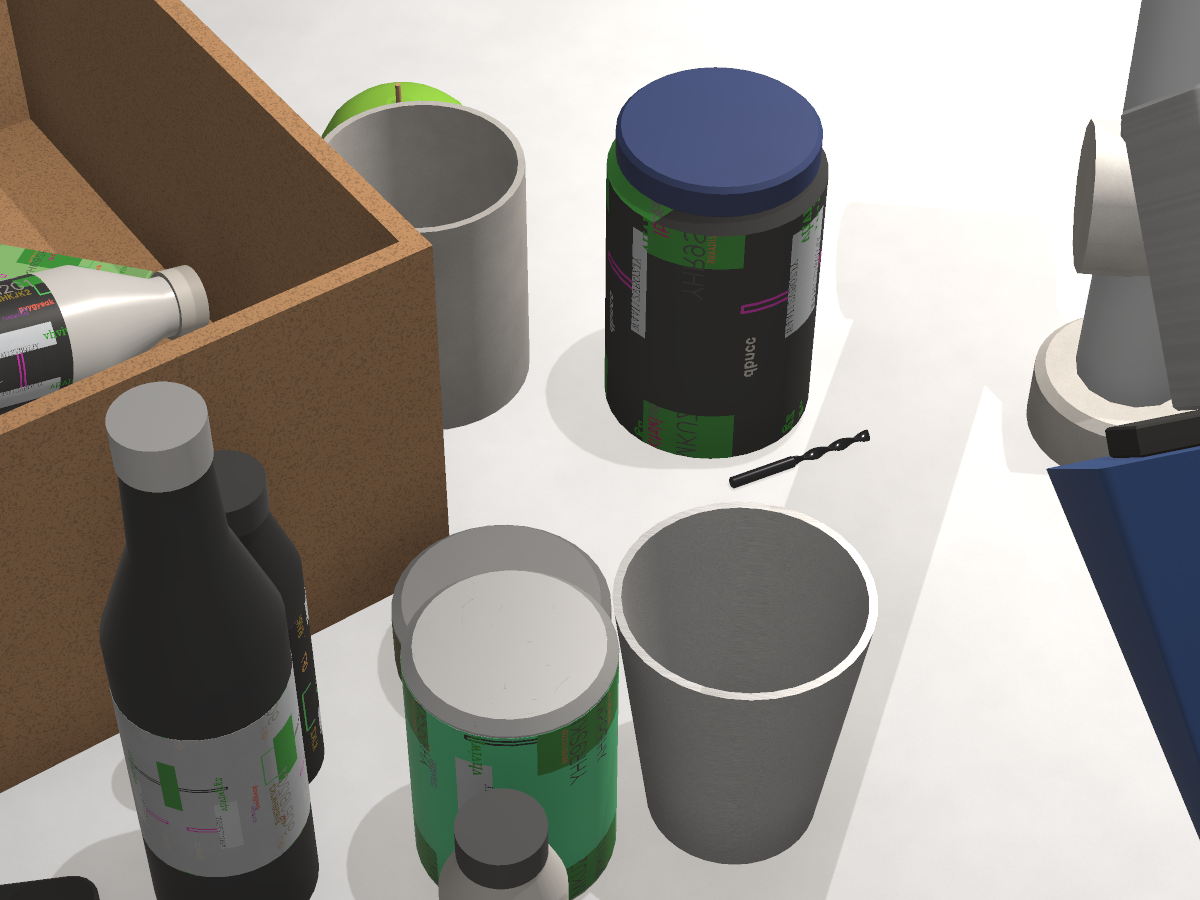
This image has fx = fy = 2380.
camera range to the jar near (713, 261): 36.8 in
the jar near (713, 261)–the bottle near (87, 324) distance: 10.1 in
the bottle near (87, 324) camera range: 38.1 in
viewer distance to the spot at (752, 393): 38.9 in
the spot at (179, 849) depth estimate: 31.9 in
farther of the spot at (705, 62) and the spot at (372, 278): the spot at (705, 62)
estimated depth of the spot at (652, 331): 38.2 in
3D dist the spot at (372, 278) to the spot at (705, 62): 16.7 in
